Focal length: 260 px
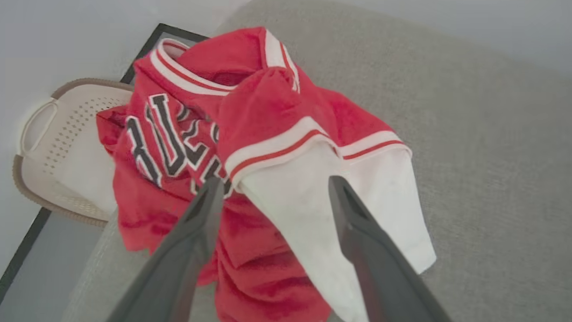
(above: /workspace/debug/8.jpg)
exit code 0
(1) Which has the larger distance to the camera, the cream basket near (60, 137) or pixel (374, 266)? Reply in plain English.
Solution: I think the cream basket near (60, 137).
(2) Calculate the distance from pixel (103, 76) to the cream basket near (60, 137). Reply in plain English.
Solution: I get 6.2 in.
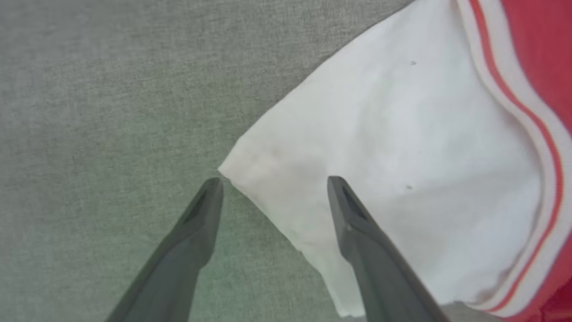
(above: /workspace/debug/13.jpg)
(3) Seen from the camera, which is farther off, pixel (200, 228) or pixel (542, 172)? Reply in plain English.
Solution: Pixel (542, 172), it's more distant.
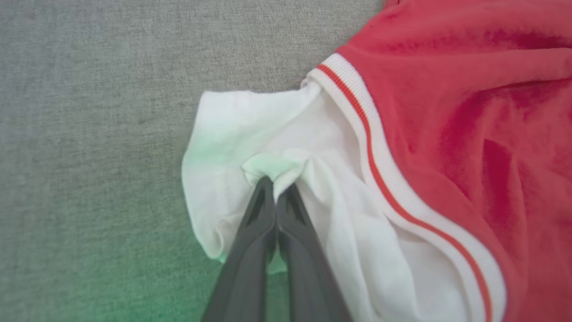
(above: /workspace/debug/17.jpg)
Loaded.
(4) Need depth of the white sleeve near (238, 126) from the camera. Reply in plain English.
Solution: Maybe 4.0 in.
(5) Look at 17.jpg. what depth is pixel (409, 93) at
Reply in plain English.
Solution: Roughly 4.6 in from the viewpoint.
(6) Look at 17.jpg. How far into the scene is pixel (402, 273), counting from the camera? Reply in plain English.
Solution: Depth: 3.8 in.
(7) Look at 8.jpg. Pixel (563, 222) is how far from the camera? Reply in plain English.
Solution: It's roughly 8.7 in from the lens.
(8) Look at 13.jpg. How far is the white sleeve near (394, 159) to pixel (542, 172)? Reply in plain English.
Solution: Approximately 2.6 in.
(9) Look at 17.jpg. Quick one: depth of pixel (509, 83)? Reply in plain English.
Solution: Depth: 5.3 in.
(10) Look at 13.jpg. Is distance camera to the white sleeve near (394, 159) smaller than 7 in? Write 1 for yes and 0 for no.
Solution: 1
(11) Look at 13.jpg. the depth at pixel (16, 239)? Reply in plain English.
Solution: I'd estimate 5.1 in.
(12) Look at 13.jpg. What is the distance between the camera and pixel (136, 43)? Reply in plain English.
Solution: Maybe 4.7 in.
